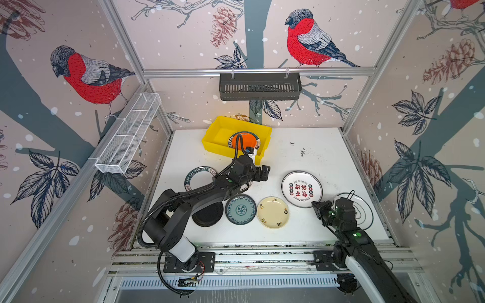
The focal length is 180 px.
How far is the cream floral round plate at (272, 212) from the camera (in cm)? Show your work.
Edges: (261, 223), (284, 200)
Physical size ≈ 15.8 cm
Size in the image = sqrt((284 - 261)^2 + (223 - 200)^2) = 33 px
Depth = focal length * physical size / size in the image = 180 * 15.8 / 33 = 86.2 cm
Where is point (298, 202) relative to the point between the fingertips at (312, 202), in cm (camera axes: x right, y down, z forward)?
-6.8, -0.2, 0.0
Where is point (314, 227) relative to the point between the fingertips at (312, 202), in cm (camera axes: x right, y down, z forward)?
-0.7, 10.2, -3.5
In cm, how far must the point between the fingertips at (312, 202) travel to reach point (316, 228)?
11.1
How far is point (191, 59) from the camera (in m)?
0.933
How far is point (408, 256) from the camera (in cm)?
76.7
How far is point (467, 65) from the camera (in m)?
0.553
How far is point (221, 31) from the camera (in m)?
0.852
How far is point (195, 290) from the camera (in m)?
0.691
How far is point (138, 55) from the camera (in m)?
0.906
